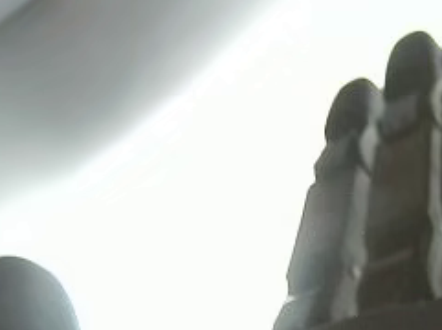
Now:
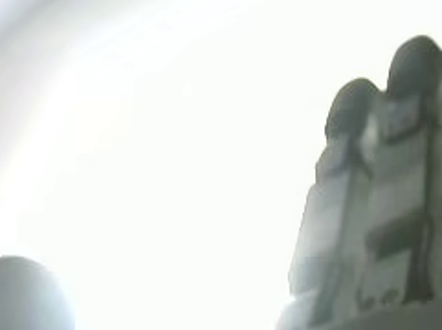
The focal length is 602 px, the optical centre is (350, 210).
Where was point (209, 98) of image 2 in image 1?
out of view
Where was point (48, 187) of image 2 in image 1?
[189, 61]
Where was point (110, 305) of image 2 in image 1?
[242, 183]
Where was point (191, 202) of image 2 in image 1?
[329, 78]
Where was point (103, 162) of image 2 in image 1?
[245, 35]
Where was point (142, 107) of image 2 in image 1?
out of view
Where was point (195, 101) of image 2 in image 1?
out of view
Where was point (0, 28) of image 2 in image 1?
out of view
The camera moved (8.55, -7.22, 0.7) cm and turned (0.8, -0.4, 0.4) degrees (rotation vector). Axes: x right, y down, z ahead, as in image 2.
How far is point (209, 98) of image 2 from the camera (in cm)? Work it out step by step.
In image 1: out of view, so can't triangulate
Estimated depth ~ 35.0 cm
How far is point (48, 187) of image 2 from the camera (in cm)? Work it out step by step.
In image 1: (189, 61)
Lens distortion: small
With the camera's turn undone = (189, 61) rotated by (-0.8, 0.4, -0.4) degrees = (193, 71)
Disparity in x = 193 - 48 = 145 px
Pixels from centre = 193 - 350 = -157 px
Depth = (focal length * move right - pixels from centre * move ahead) / disparity = (602 * 8.55 - (-157) * 0.7) / 145 = (5147.1 - (-109.9)) / 145 = 5257 / 145 = 36.3 cm
